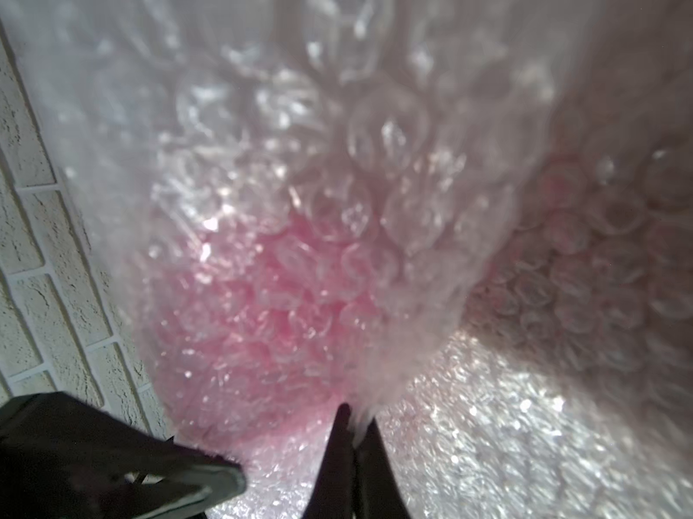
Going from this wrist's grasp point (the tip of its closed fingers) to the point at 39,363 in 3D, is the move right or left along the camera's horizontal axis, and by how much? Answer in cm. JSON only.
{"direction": "left", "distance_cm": 50.8}

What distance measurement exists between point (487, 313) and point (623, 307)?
33 millimetres

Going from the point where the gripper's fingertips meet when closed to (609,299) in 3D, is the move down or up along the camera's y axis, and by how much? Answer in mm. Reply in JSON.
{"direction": "up", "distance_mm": 40}

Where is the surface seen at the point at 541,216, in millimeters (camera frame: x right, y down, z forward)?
(49, -10, 71)

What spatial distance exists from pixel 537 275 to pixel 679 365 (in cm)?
3.1

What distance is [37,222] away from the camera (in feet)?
1.545

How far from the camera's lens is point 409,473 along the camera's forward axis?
0.486 ft

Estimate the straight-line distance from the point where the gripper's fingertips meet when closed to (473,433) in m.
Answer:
0.048

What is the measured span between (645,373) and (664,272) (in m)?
0.024

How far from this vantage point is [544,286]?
0.250ft

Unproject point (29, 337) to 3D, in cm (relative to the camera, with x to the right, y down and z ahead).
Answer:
(-50.8, 11.8, 48.4)

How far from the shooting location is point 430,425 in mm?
126

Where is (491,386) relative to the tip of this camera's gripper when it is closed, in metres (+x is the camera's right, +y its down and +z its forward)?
(0.046, -0.009, 0.002)

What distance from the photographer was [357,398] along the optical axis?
5.00 inches

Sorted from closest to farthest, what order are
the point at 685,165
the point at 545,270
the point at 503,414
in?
1. the point at 685,165
2. the point at 545,270
3. the point at 503,414

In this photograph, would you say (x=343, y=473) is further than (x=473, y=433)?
No

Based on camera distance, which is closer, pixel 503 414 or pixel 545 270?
pixel 545 270

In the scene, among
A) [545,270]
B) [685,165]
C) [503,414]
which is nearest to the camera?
[685,165]

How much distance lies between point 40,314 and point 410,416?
0.635 metres

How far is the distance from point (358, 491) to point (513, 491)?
0.072 metres

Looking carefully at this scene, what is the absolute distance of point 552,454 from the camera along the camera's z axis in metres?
0.089

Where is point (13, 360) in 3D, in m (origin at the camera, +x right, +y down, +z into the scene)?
(-0.523, 0.148, 0.476)

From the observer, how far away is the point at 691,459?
0.065 m

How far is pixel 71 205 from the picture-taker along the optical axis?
492mm

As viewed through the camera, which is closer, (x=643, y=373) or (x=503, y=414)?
(x=643, y=373)

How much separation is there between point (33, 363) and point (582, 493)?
715mm

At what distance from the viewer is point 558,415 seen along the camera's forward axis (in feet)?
0.276
